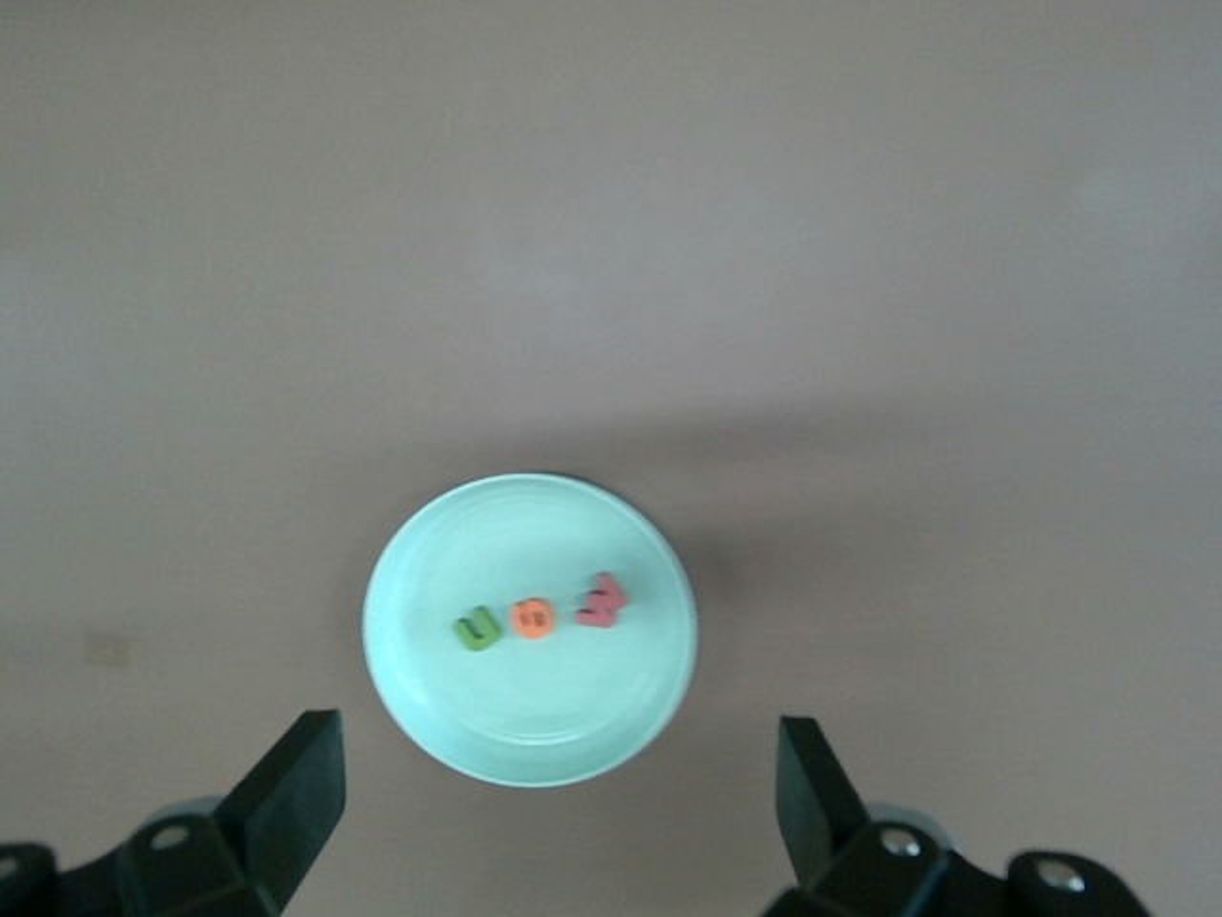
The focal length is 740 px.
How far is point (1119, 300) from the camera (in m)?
0.427
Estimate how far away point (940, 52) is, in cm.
41.0
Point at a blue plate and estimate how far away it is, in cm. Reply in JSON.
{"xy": [558, 707], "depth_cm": 46.9}
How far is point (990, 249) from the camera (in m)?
0.425
